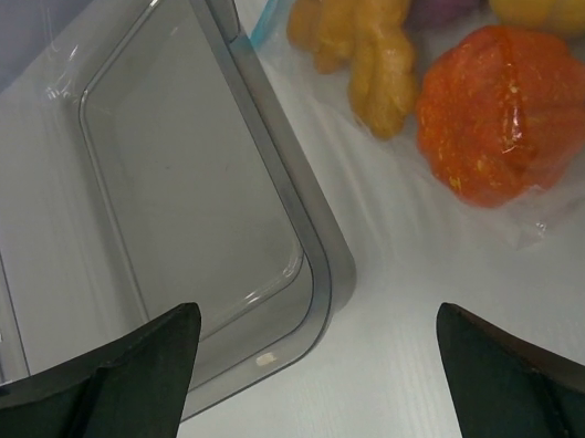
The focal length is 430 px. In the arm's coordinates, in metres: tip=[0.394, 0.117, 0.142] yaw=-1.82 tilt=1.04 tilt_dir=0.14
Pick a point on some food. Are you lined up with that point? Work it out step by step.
Food: at (502, 113)
Going straight down, the gripper lands at: (437, 298)
Gap right in the image ~ 0.052 m
Gap up in the image ~ 0.078 m
Image right, in the arm's axes = (cos(yaw), sin(yaw)) = (cos(-1.82), sin(-1.82)) = (-0.247, -0.969)
Image up, in the arm's axes = (-sin(yaw), cos(yaw)) = (0.969, -0.247)
Move = gap right * image right + gap up * image up = 0.052 * (-0.247, -0.969) + 0.078 * (0.969, -0.247) = (0.063, -0.070) m
Goal = tip + move = (0.394, 0.117) + (0.063, -0.070) = (0.457, 0.047) m
Length of the move = sqrt(0.063**2 + (-0.070)**2) = 0.094 m
Lined up (within 0.02 m)? 0.094 >= 0.02, so no
